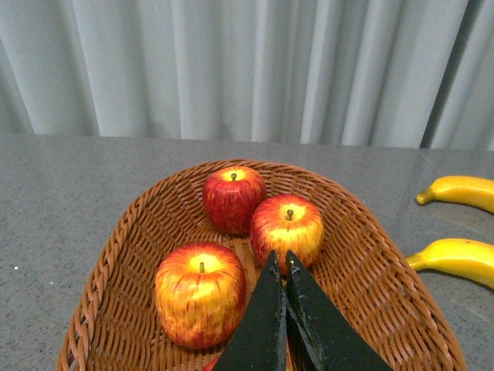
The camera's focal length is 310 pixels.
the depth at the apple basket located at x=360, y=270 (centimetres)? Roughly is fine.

27

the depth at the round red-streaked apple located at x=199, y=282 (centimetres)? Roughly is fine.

21

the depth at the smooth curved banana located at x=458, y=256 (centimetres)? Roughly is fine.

31

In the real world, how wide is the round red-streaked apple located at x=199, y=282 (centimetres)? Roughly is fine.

6

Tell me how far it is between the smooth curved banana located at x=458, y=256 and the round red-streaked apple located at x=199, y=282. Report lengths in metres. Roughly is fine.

0.27

